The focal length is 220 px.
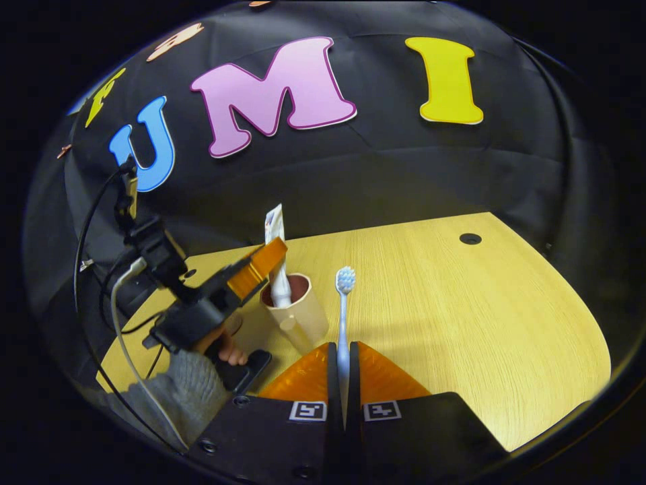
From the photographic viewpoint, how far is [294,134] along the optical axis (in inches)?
16.80

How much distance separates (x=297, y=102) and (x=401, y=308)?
500 mm

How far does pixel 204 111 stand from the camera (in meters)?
0.382

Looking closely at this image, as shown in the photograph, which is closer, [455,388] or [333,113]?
[455,388]

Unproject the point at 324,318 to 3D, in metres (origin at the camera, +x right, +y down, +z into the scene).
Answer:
(0.000, 0.130, 0.308)

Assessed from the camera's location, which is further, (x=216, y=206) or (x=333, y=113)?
(x=216, y=206)

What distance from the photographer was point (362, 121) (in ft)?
1.297

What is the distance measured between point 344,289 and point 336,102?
434 mm

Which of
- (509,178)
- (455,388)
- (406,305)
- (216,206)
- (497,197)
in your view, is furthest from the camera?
(216,206)

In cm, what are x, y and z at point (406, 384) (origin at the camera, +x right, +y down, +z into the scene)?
(3.9, 7.9, 7.8)

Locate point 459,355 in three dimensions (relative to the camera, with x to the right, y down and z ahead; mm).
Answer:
(169, 162, 199)

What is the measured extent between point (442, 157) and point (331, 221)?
13.41 inches

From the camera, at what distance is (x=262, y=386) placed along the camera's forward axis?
23.8 centimetres

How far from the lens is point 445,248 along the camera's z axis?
1.332 feet

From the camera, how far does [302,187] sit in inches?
20.32

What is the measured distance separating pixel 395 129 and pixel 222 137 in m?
0.404

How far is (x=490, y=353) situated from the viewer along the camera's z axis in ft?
0.583

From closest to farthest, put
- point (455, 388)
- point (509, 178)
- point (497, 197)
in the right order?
point (455, 388) → point (509, 178) → point (497, 197)

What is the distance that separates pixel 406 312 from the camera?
0.297 metres

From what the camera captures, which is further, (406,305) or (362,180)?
(362,180)

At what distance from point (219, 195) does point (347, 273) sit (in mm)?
523

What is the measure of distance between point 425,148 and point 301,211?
1.175 ft

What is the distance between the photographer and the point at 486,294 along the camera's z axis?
0.869ft
